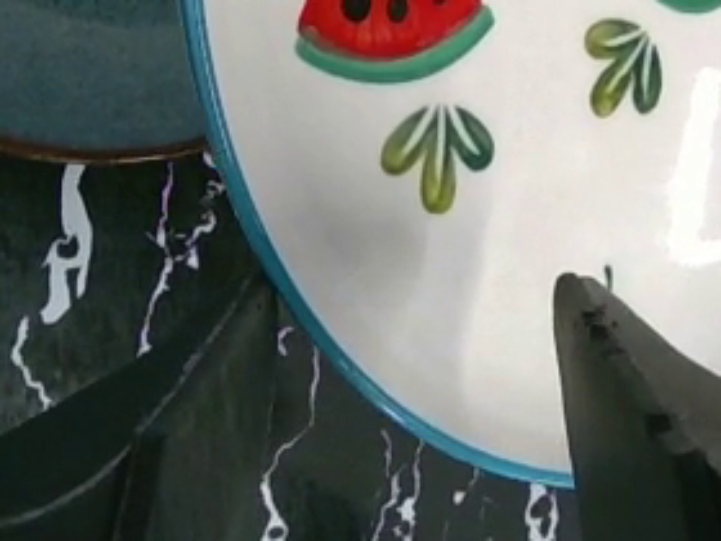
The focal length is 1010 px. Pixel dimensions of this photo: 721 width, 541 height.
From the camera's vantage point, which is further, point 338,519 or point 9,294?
point 338,519

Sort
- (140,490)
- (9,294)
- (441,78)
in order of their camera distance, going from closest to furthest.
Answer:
(140,490)
(441,78)
(9,294)

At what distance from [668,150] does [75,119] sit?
0.425ft

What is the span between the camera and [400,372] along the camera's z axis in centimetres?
15.9

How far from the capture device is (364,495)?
0.389 metres

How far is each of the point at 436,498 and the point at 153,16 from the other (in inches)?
9.76

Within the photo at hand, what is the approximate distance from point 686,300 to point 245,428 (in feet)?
0.371

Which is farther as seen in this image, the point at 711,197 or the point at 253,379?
the point at 711,197

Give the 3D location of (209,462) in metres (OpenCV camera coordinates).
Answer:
(-0.015, 0.019, 0.104)

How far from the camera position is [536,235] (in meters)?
0.179

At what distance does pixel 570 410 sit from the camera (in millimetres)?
139

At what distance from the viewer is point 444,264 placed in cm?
16.8

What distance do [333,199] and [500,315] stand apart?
4.3 centimetres

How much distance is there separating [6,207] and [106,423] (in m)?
0.202

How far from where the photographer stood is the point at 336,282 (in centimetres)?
15.0

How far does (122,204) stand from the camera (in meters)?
0.300

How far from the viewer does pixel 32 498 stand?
6.8 cm

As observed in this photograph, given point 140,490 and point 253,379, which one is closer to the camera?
point 140,490

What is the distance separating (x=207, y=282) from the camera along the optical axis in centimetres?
32.5

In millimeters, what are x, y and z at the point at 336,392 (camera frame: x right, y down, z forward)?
(-8, 43, 372)

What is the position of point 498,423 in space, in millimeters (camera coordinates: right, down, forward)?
(24, 26, 174)

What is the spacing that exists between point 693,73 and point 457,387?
78 mm

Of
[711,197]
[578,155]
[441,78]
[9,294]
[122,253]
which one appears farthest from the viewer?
[122,253]
